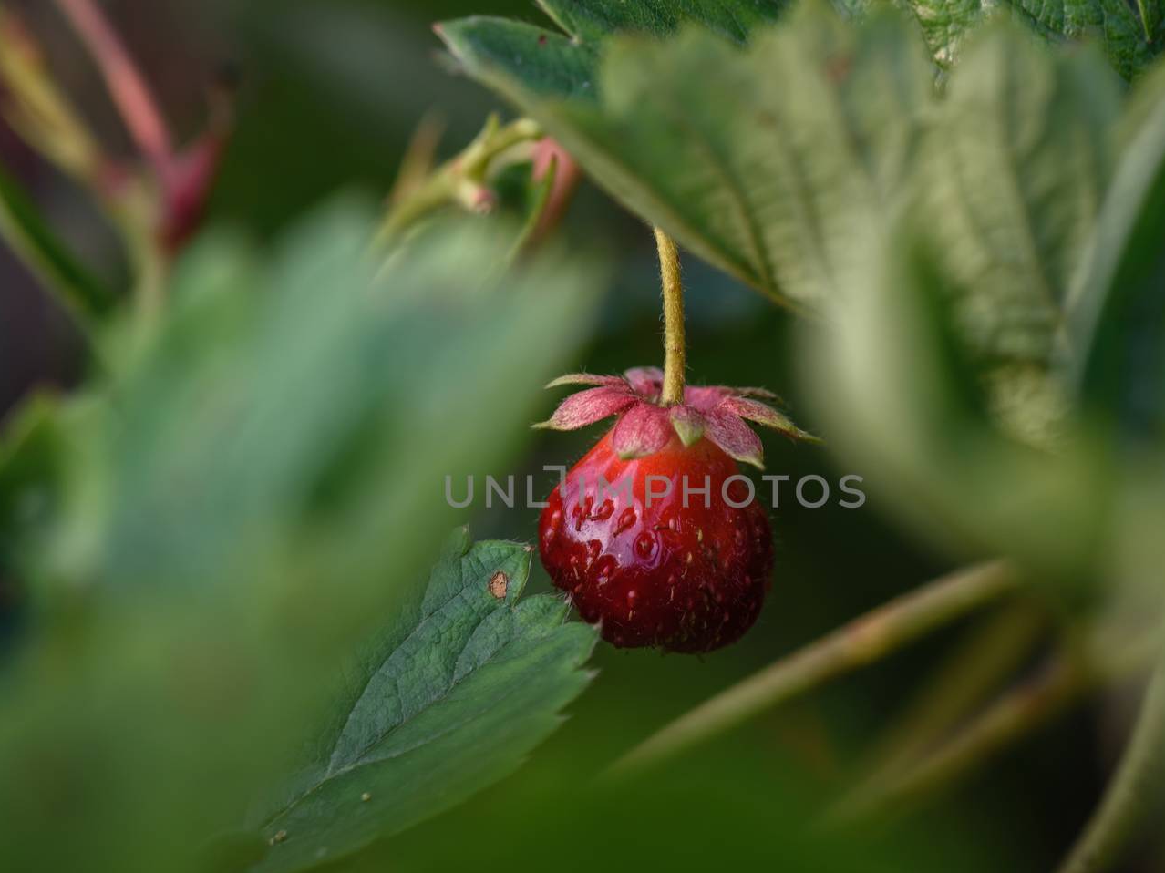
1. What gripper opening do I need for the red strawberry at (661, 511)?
about 0.020 metres
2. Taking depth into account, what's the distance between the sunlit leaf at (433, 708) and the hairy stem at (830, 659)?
about 0.062 metres
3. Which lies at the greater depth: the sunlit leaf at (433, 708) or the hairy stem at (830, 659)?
the hairy stem
